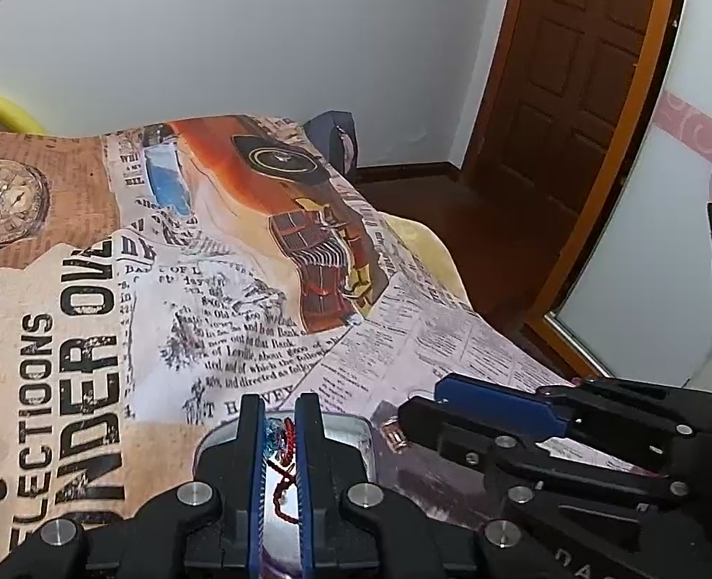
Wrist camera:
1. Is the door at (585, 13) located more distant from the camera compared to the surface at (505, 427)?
Yep
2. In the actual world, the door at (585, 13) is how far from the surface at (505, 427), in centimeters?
197.7 centimeters
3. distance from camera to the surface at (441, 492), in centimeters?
24.7 centimeters
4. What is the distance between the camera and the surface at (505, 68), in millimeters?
1823 millimeters
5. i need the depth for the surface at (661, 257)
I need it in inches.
38.6 inches
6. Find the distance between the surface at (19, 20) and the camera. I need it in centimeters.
76.6 centimeters
